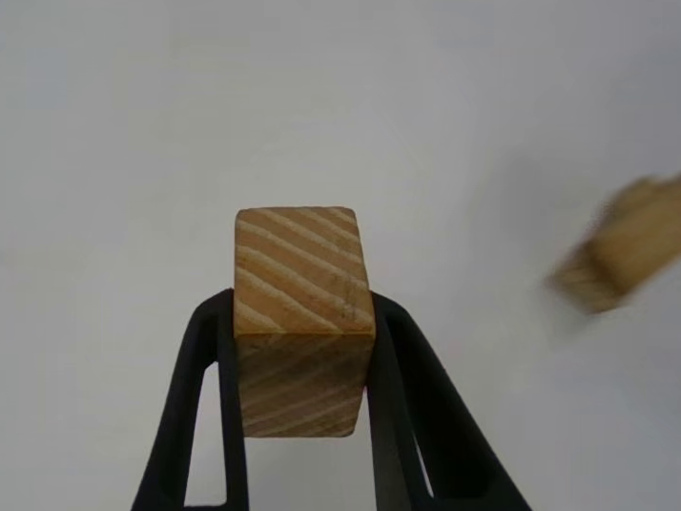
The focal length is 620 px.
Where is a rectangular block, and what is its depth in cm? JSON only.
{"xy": [302, 298], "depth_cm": 11.8}
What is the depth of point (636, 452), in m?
0.304
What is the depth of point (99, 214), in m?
0.308
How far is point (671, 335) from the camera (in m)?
0.310
